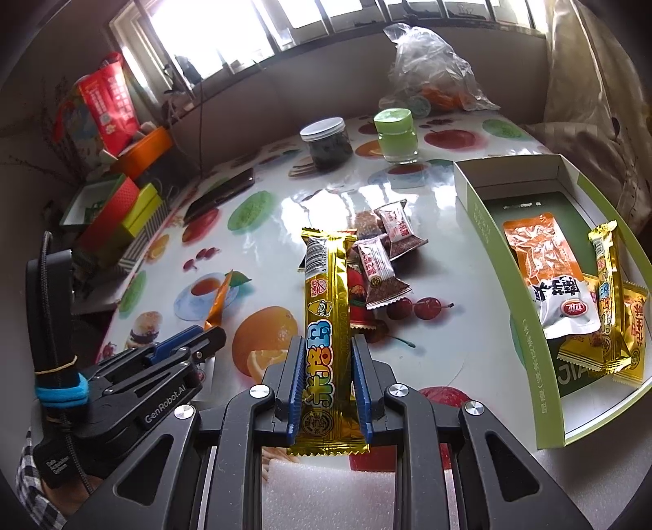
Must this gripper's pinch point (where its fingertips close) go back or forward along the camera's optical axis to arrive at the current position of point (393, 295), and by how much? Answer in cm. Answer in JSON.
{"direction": "forward", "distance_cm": 4.0}

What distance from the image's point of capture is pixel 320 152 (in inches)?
13.60

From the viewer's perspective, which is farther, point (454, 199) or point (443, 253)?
point (454, 199)

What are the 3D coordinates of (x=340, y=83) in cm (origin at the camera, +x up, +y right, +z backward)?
(45.4, 3.5, -45.9)

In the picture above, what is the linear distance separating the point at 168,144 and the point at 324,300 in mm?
735

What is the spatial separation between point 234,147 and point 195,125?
143 mm

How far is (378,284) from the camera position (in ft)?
0.57

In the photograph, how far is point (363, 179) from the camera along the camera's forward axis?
0.981ft

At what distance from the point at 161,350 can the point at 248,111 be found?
0.61m

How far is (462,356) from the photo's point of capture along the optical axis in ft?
0.45

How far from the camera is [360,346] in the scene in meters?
0.11

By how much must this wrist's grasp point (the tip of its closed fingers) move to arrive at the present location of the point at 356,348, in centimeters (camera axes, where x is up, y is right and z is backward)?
(0.5, 1.3, 2.2)

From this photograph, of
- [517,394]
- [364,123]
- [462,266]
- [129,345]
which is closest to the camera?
[517,394]

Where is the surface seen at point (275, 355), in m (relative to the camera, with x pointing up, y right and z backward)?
(-0.060, -0.039, -0.186)

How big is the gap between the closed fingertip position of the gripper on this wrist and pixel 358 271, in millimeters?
76

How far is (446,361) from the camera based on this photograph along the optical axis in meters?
0.14

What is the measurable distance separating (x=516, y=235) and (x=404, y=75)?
0.38 meters

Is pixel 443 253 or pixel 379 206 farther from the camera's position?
pixel 379 206

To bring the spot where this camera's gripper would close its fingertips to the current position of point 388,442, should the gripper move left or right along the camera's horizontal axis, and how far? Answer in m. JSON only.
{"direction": "right", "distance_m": 0.019}

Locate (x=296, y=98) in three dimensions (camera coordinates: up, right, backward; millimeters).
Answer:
(437, -69, -495)

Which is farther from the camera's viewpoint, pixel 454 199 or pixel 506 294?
pixel 454 199

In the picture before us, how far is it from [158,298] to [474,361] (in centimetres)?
37.7

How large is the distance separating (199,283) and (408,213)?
254mm

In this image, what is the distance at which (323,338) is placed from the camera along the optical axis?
0.359ft

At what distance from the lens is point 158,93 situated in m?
0.49

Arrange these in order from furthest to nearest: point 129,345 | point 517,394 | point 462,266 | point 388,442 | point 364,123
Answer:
point 364,123
point 129,345
point 462,266
point 517,394
point 388,442

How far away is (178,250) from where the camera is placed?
1.196 feet
